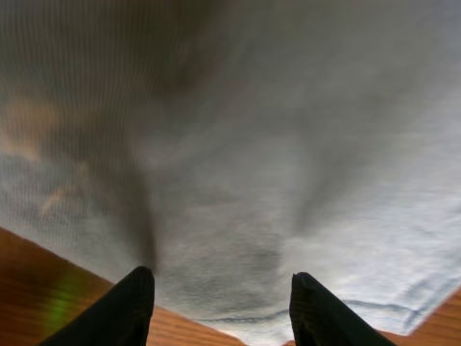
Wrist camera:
[INFO] vertical fingertip jog to the garment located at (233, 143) in wrist frame: 1.6 inches up
